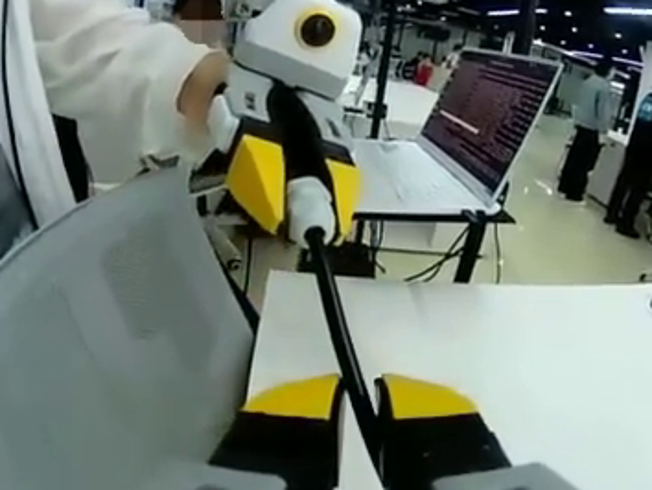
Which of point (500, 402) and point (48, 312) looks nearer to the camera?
point (48, 312)

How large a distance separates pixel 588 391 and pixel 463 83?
0.607 metres

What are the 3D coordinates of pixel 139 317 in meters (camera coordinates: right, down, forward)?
(-0.161, 0.065, 0.304)

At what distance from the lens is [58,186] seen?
0.888 ft

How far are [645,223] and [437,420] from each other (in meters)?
3.999

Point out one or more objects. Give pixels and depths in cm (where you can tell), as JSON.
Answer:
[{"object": "gland", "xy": [310, 209], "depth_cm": 15.8}, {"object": "cable", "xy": [336, 312]}, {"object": "mesh chair", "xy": [54, 385]}]

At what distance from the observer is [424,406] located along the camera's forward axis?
94 mm

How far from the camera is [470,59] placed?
0.687 metres

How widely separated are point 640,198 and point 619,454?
3.441 meters

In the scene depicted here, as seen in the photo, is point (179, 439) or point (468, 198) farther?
point (468, 198)

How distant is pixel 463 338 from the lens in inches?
20.29

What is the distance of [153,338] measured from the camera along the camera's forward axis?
0.315 m

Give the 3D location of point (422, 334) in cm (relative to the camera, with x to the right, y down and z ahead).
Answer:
(13.1, 12.6, 51.9)

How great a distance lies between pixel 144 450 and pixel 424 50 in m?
5.132

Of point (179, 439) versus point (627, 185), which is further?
point (627, 185)

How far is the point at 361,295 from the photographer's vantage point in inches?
23.07

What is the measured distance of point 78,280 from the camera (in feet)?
0.814

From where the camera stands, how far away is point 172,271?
0.359 meters
